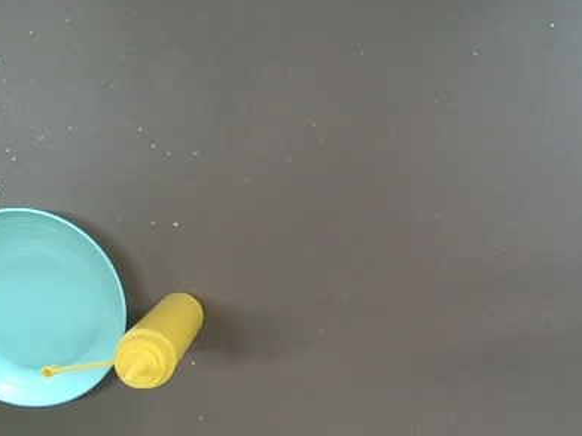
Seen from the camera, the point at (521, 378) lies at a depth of 0.57 metres.
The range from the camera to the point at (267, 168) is 0.56 metres.
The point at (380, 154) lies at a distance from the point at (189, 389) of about 0.30 metres.
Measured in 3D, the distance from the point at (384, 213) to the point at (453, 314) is 0.12 metres.
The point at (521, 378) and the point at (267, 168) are 0.33 metres apart.
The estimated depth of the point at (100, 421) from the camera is 0.59 metres.
